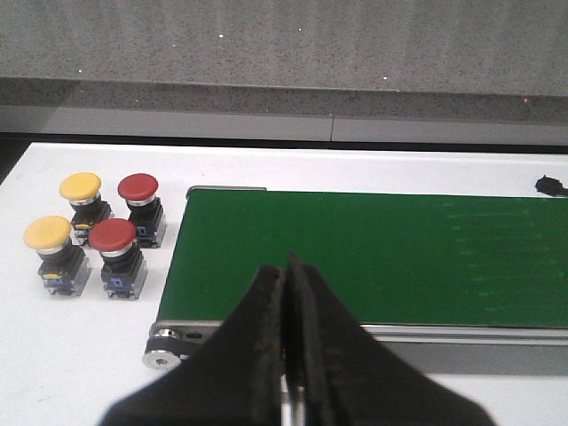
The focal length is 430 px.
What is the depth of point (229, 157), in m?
0.59
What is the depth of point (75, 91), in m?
0.56
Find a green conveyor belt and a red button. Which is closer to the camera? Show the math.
Green conveyor belt: at (405, 259), depth ≈ 37.6 cm
Red button: at (138, 186), depth ≈ 43.3 cm
Comparison: 37.6 < 43.3
Closer to the camera: green conveyor belt
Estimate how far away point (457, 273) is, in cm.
36.6
